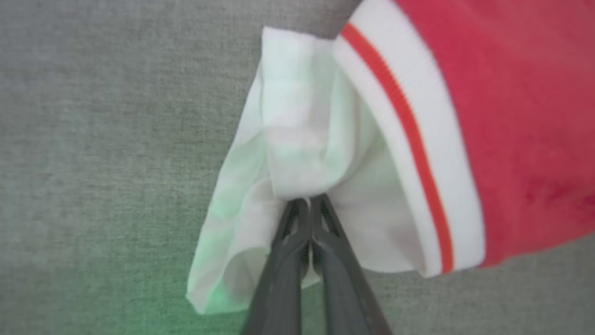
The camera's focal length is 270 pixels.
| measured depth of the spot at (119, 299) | 90 mm |
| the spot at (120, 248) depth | 88 mm |
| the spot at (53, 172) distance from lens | 86 mm |
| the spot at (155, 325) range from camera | 91 mm |
